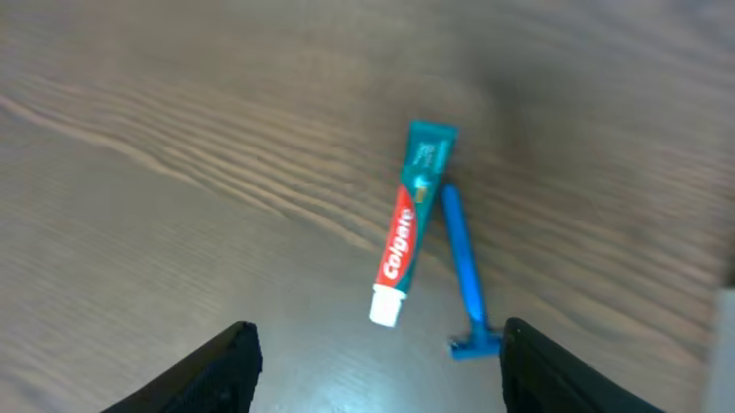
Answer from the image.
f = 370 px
Q: What's the range from the camera to point <388, 291>, in m? Reply in plain English.
A: Maybe 0.238 meters.
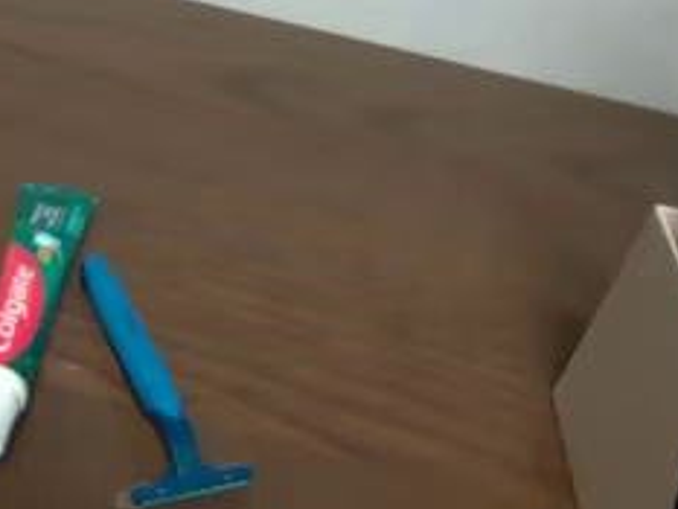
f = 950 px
Q: What's the range from the camera to point <295, 161>, in m? Reply in plain English.
A: Maybe 0.477 meters.
